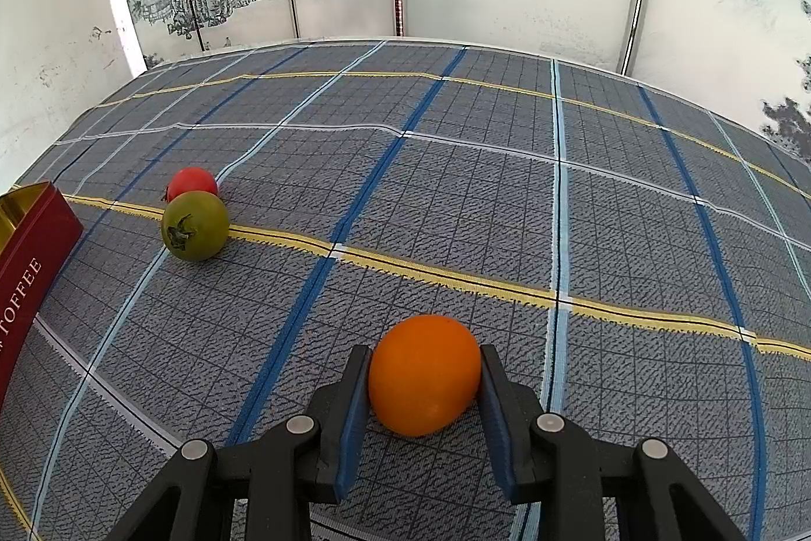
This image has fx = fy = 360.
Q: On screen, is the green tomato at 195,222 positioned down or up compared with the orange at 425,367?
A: up
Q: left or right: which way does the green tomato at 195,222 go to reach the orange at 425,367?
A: right
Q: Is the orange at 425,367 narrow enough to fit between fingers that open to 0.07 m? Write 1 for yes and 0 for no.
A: 1
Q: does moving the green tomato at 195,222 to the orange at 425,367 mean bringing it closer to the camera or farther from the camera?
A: closer
